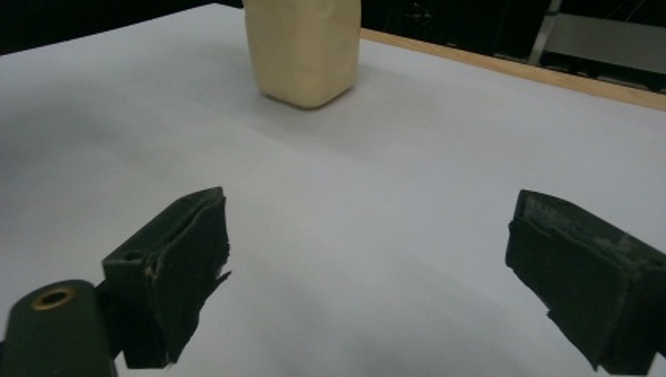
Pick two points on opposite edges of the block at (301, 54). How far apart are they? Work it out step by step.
Real span ≈ 9.9 cm
Opposite edges: (250, 54), (358, 54)
Span in the image = 358 − 250 = 108 px
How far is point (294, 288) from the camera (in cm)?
17.8
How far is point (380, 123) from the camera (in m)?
0.30
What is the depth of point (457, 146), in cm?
27.2
